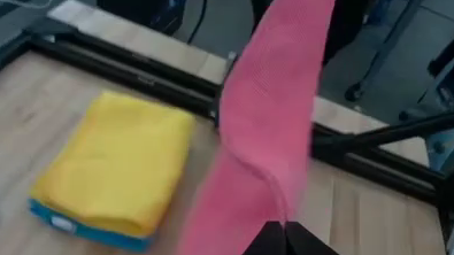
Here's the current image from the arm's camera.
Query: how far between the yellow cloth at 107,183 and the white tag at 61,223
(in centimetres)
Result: 6.4 centimetres
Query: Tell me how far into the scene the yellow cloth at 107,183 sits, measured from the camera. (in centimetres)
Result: 41.6 centimetres
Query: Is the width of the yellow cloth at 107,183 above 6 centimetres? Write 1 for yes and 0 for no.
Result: 1
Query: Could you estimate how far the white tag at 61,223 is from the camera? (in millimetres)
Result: 402 millimetres
